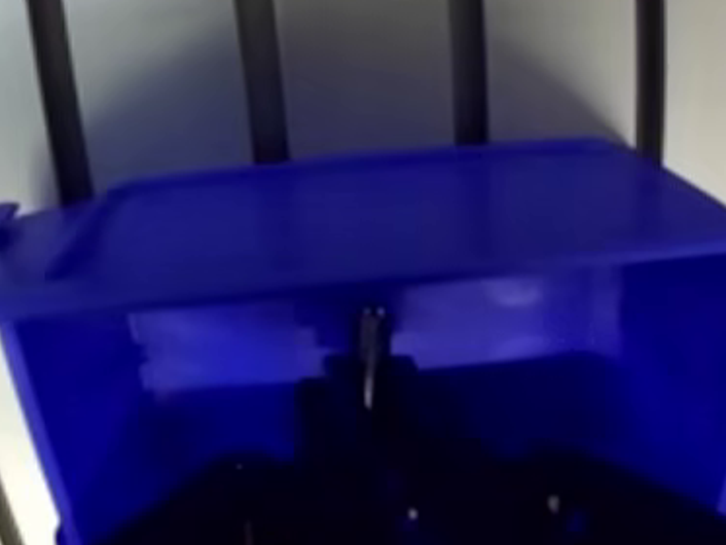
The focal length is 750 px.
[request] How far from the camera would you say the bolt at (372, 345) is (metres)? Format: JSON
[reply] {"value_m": 0.176}
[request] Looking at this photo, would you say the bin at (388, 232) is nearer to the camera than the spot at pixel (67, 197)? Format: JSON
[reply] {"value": true}
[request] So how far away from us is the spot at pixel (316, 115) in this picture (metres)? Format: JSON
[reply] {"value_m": 0.178}
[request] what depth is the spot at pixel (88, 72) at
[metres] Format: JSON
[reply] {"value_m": 0.167}
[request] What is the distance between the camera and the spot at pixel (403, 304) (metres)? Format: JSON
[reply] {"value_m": 0.195}
